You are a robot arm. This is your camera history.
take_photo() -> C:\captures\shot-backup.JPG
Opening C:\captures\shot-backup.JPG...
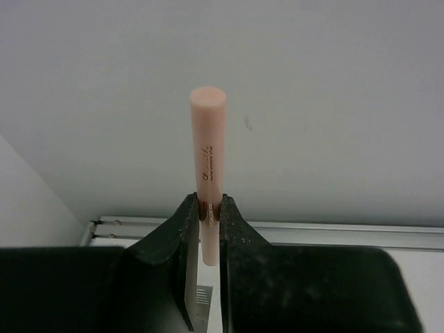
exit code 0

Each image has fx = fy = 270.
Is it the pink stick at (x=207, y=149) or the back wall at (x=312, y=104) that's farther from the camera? back wall
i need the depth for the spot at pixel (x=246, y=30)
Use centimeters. 27.2
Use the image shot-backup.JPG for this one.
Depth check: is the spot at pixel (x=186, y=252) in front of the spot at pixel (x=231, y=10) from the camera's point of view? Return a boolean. true
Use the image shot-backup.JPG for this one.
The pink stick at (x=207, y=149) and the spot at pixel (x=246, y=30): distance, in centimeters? 21.2
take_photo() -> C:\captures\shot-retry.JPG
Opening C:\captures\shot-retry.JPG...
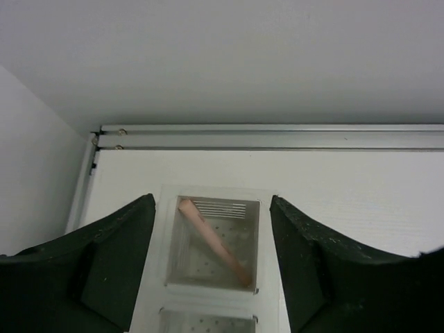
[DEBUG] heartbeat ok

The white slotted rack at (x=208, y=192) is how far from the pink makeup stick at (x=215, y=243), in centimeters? 5.0
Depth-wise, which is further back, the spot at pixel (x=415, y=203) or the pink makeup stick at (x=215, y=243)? spot at pixel (x=415, y=203)
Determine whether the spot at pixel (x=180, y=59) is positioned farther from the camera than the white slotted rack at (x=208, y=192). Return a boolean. true
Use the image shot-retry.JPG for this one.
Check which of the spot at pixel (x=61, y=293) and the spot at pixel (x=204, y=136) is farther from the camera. spot at pixel (x=204, y=136)
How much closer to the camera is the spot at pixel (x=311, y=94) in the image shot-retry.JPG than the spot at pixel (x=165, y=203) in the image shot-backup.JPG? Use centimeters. 13.0
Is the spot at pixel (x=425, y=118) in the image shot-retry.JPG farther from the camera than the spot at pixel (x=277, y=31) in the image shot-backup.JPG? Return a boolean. true
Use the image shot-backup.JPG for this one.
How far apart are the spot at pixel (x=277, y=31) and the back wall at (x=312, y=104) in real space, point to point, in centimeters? 9.9
